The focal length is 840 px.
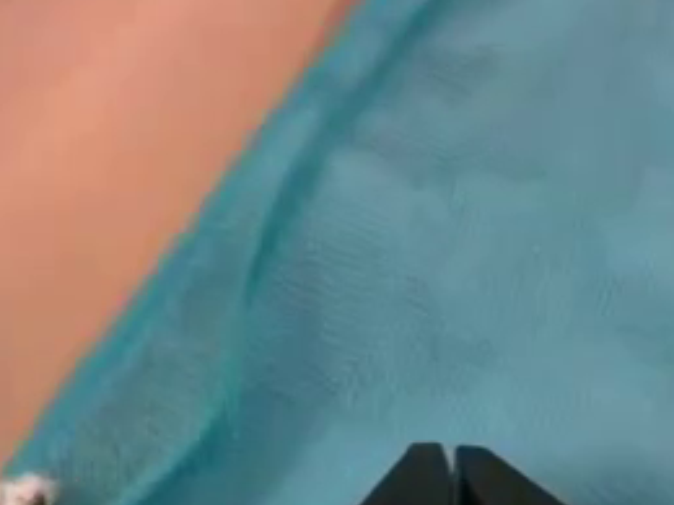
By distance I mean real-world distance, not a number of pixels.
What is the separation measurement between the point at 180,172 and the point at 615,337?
0.291 feet

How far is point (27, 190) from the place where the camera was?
6.48 inches

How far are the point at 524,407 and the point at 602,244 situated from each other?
0.128ft

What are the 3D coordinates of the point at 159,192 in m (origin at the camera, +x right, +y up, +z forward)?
(-0.034, 0.011, 0.166)

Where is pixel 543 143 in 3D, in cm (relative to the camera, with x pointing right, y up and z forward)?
(4.3, 2.2, 17.5)

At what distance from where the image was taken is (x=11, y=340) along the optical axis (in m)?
0.146

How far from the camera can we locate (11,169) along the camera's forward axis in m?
0.167

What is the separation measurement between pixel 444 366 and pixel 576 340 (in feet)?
0.079

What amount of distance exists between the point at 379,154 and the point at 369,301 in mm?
36

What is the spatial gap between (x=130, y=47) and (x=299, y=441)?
0.327 ft

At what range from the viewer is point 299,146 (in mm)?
170

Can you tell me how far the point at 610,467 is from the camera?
0.429 feet

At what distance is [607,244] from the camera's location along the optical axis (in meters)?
0.157

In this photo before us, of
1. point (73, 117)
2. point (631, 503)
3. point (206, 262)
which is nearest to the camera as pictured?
point (631, 503)

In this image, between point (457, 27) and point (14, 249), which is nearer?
point (14, 249)

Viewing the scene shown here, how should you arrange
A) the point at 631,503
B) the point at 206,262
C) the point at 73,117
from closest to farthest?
the point at 631,503 → the point at 206,262 → the point at 73,117

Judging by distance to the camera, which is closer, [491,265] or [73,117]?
[491,265]

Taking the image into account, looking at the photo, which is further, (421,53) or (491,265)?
(421,53)

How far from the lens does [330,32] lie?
0.193 metres

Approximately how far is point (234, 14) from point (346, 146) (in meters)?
0.047

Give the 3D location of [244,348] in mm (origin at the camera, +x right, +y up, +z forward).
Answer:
(-15, -16, 142)

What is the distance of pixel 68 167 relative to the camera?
16.8 centimetres

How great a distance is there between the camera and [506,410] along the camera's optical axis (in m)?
0.137
